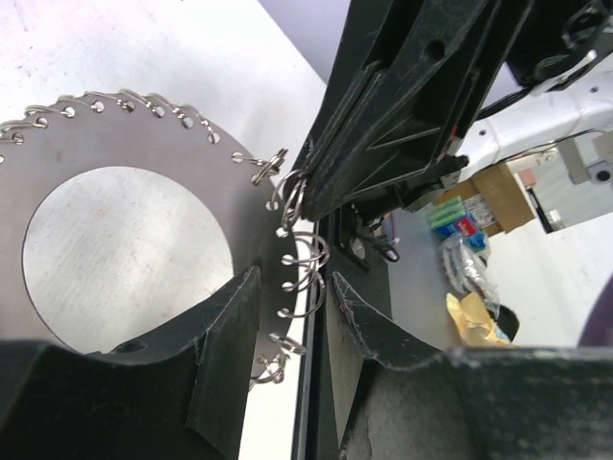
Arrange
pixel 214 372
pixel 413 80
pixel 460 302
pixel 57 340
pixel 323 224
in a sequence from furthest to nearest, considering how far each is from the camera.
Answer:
1. pixel 460 302
2. pixel 323 224
3. pixel 57 340
4. pixel 413 80
5. pixel 214 372

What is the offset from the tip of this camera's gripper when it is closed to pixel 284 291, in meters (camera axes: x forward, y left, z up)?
(0.012, 0.003, -0.007)

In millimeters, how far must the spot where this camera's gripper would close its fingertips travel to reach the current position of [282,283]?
13

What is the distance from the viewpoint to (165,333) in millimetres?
84

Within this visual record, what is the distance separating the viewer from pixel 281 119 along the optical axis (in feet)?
1.54

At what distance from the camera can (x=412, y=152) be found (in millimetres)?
190

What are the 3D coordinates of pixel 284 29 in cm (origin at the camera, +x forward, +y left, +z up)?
(64.8, 3.4, 35.5)

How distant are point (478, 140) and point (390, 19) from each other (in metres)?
0.31

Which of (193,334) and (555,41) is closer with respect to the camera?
(193,334)

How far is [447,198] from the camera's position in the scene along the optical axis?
2.936 ft

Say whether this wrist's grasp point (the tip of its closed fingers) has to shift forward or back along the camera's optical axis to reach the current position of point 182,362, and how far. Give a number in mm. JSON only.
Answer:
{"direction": "back", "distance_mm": 88}

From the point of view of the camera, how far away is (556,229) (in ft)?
8.10

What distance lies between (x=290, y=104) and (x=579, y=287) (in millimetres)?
2466

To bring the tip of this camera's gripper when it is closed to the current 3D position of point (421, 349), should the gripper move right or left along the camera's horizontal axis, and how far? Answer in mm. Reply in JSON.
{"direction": "right", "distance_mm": 28}

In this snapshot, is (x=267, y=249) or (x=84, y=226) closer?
(x=267, y=249)

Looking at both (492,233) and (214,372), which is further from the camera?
(492,233)

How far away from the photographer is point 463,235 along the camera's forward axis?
796mm

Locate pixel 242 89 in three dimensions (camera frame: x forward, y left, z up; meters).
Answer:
(0.426, 0.070, 0.164)

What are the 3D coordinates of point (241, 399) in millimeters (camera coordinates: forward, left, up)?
(113, 19, -49)

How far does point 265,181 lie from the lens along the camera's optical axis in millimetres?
158

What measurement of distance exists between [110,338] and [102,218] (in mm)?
73

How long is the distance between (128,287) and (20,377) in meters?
0.21

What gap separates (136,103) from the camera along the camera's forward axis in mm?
138

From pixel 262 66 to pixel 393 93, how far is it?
385 mm

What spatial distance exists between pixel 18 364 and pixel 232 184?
125 mm

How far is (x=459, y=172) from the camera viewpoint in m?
0.43

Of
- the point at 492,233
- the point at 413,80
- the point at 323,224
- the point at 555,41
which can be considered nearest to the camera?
the point at 413,80
